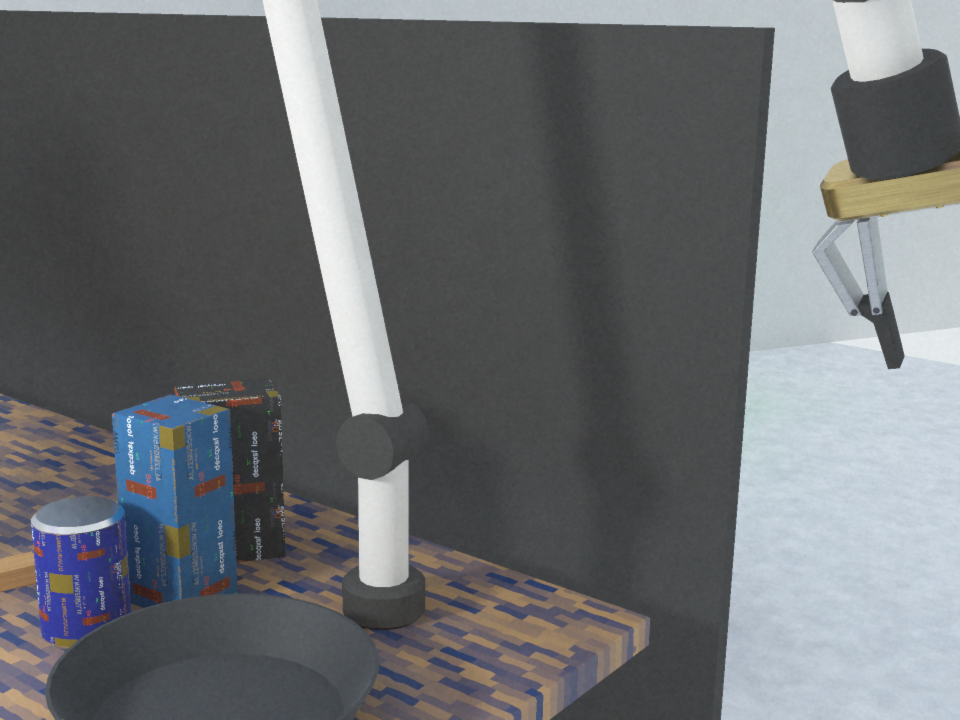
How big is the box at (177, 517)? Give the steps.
Actual size ≈ 17.7 cm
Edges: (169, 395), (183, 598)
Apparent size = √((183 - 169)² + (598 - 395)²) = 203 px
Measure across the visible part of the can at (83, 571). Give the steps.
Actual size ≈ 7.1 cm
Edges: (36, 576), (127, 568)
Apparent size = √((127 - 36)² + (576 - 568)²) = 91 px
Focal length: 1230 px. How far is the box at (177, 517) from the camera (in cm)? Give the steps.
Depth = focal length × actual size / apparent size = 1230 × 17.7 / 203 = 107.2 cm
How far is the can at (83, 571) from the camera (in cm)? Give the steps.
Depth = focal length × actual size / apparent size = 1230 × 7.1 / 91 = 96.0 cm
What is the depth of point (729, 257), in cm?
111.0
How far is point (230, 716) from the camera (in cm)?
92.3
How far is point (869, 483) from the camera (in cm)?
370.7
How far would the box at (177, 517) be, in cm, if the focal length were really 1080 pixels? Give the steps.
Depth = focal length × actual size / apparent size = 1080 × 17.7 / 203 = 94.2 cm
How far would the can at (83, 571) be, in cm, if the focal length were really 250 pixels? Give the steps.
Depth = focal length × actual size / apparent size = 250 × 7.1 / 91 = 19.5 cm
